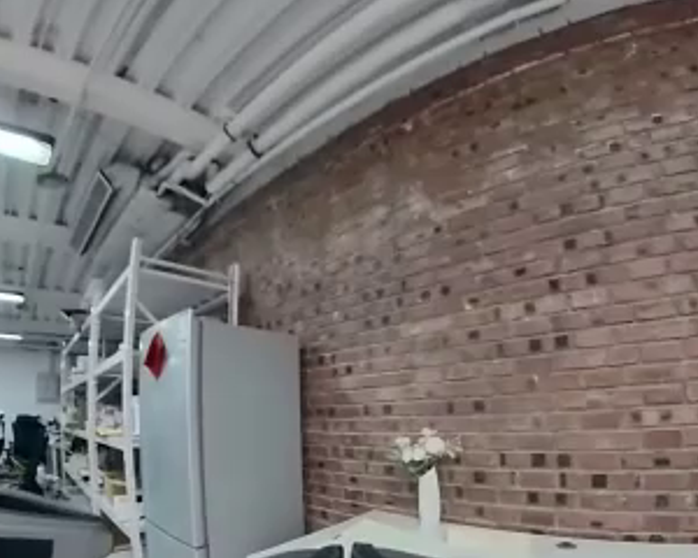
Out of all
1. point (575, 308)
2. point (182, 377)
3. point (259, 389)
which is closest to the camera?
point (575, 308)

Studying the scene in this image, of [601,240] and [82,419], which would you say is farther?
[82,419]

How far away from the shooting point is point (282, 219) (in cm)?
197.6

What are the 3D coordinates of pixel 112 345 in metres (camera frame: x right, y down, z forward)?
(-2.086, 0.491, 2.732)

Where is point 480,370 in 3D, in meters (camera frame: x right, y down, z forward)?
(0.430, 0.286, 1.070)

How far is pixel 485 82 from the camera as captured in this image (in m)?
1.355

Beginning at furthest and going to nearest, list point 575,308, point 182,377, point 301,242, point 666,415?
1. point 301,242
2. point 182,377
3. point 575,308
4. point 666,415

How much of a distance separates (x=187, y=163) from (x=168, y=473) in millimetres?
1663

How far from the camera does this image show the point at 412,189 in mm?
1445

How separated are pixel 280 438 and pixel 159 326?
0.667m

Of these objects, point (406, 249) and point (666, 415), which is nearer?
point (666, 415)

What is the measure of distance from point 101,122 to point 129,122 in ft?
1.304

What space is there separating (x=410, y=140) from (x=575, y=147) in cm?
67.6

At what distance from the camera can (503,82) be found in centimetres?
130.0

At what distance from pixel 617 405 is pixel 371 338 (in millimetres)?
897

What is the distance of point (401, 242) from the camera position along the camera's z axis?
1.414m

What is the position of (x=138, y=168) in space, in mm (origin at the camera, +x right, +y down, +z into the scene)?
(-1458, -835, 2321)

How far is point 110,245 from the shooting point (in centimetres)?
274.5

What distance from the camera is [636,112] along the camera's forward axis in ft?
3.117

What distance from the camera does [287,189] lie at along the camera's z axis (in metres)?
2.026

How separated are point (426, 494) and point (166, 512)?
98.7cm

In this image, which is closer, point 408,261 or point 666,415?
point 666,415

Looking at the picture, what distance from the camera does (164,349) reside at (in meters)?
1.237
